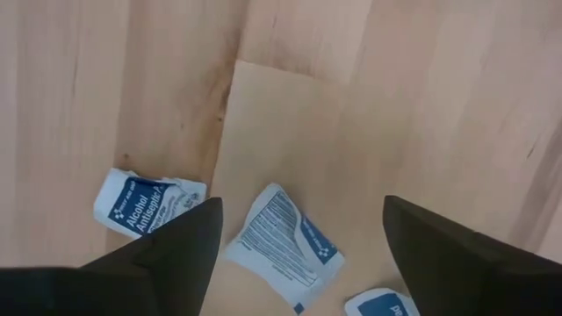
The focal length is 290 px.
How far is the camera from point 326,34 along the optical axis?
0.110 meters

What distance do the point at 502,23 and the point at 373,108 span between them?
55 mm

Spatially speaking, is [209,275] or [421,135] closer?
[209,275]

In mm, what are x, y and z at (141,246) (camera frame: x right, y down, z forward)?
(-32, 20, 65)

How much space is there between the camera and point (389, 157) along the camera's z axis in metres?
0.119

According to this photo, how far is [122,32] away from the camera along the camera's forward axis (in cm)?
11.6

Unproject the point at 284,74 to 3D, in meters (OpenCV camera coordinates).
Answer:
(0.002, -0.034, 0.114)

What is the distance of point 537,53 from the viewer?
0.352ft

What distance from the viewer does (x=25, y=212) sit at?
0.141m

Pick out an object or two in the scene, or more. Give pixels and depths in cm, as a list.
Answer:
- white-and-blue sachet (283, 247): 13.0 cm

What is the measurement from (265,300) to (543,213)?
129 millimetres

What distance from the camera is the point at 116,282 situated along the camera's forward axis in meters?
0.046

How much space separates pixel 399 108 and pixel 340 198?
4.5 centimetres

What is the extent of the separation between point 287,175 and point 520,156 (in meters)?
0.096

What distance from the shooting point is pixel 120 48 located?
0.118 m

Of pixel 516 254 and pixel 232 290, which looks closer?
pixel 516 254

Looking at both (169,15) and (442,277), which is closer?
(442,277)

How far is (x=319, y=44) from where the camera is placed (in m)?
0.111
